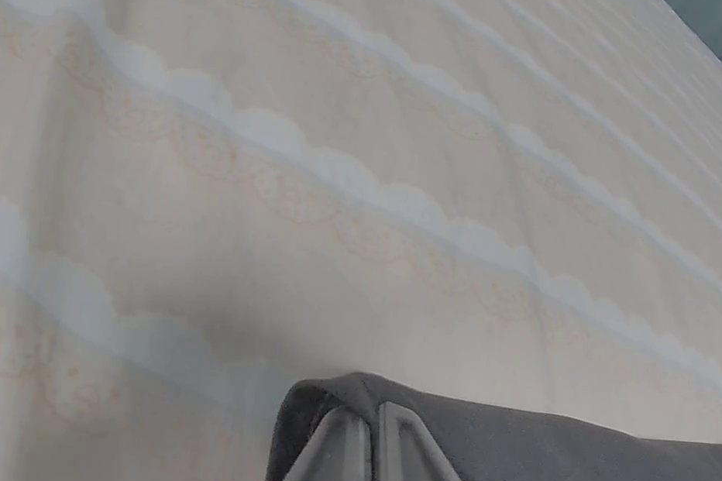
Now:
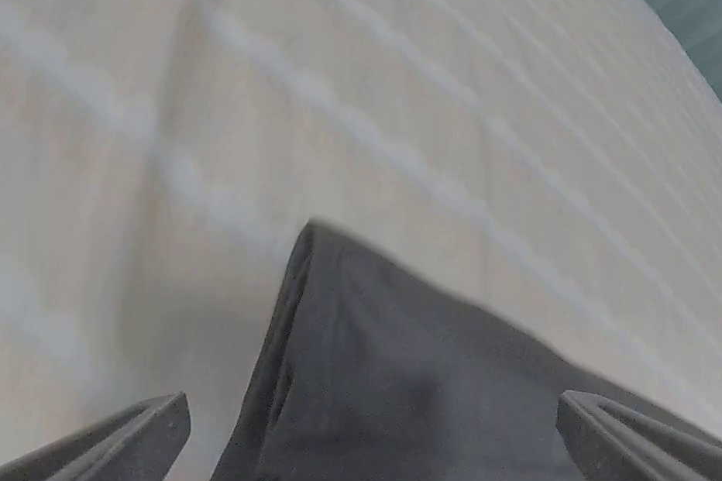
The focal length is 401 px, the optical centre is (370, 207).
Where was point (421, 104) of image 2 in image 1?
[423, 124]
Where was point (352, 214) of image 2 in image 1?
[352, 314]
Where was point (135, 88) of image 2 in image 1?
[4, 185]
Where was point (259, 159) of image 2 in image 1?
[198, 259]
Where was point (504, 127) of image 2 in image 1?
[529, 134]
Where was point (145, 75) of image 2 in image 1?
[16, 162]
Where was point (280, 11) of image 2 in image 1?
[213, 29]
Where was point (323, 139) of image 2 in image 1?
[292, 205]
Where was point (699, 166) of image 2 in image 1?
[720, 133]
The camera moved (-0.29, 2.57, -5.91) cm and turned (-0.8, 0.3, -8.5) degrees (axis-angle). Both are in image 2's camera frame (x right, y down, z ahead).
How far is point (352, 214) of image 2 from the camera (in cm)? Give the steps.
In image 1: (352, 314)
Lens distortion: small
Corrected for the turn = (352, 314) rotated by (0.8, -0.3, 8.5) degrees = (335, 304)
Disparity in y = 304 - 214 = 90 px
Pixels from centre = 304 - 207 = 97 px
Depth = (focal length * move down - pixels from centre * move ahead) / disparity = (401 * 2.57 - 97 * (-5.91)) / 90 = (1030.57 - (-573.27)) / 90 = 1603.84 / 90 = 17.8 cm
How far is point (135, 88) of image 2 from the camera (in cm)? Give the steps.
In image 1: (4, 185)
Lens distortion: too large to triangulate
Estimated depth: about 14.3 cm
